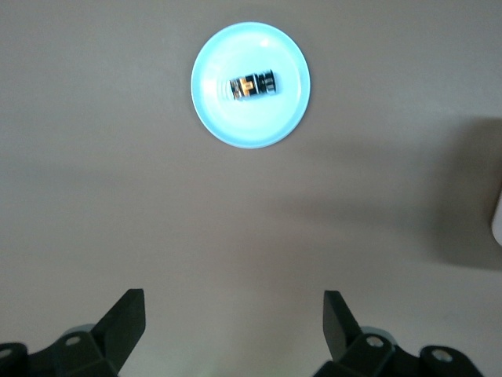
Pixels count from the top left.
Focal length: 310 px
[request] Find the true width of the blue plate.
[reply] Best guess: 0.187 m.
[request] What distance is the orange switch from the camera at?
[reply] 0.455 m or so.
[request] What's the depth to the blue plate?
[reply] Maybe 0.488 m.
